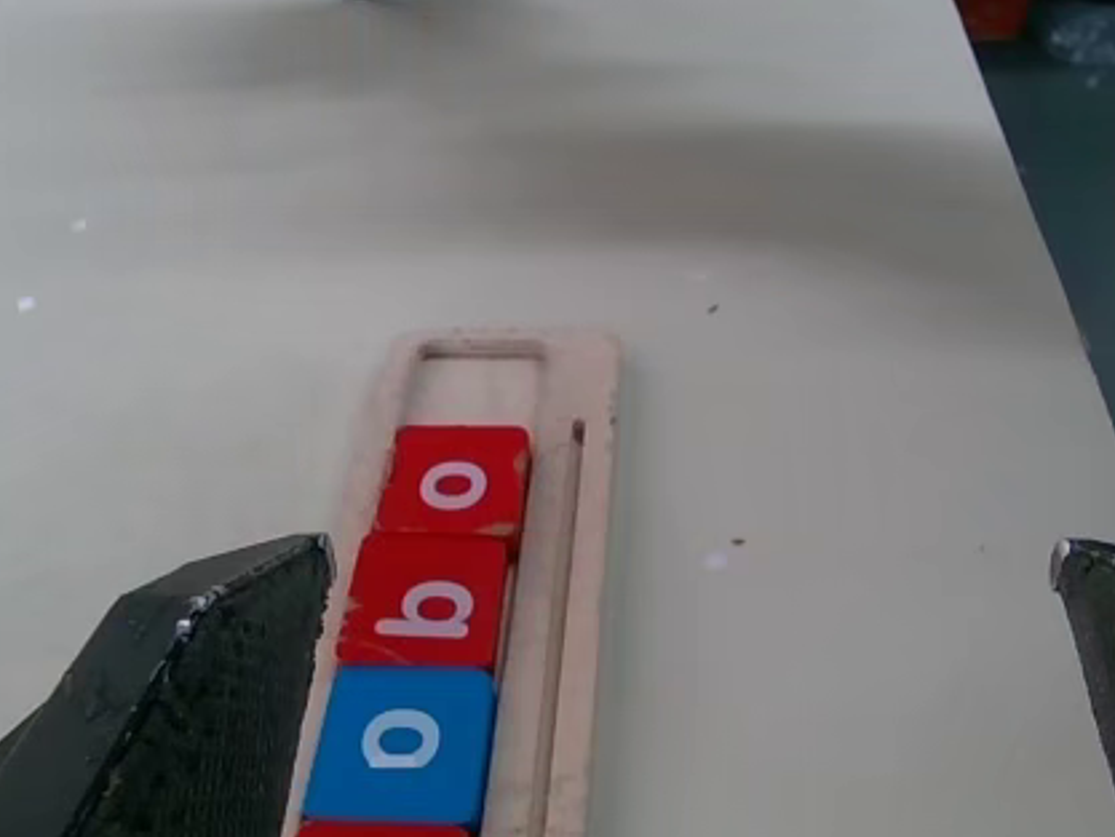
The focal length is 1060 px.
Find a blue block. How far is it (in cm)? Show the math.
Position in the image: (405, 736)
Edges: (319, 738), (490, 751)
Size in the image = sqrt((490 - 319)^2 + (751 - 738)^2) = 171 px
True size: about 3.2 cm
Depth = focal length * true size / size in the image = 1060 * 3.2 / 171 = 19.8 cm
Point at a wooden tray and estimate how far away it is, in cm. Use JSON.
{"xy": [549, 383], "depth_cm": 25.4}
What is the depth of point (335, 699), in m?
0.197
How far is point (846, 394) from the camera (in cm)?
25.2
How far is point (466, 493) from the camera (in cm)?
22.6
